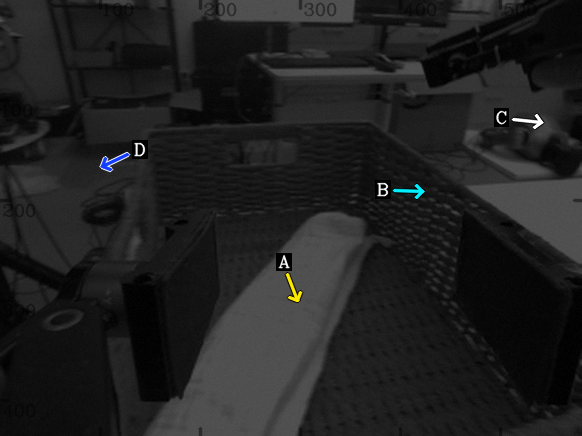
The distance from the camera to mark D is 2386 mm.
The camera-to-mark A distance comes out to 330 mm.
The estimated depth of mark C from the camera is 2442 mm.
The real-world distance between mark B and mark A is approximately 152 mm.
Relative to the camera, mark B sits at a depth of 361 mm.
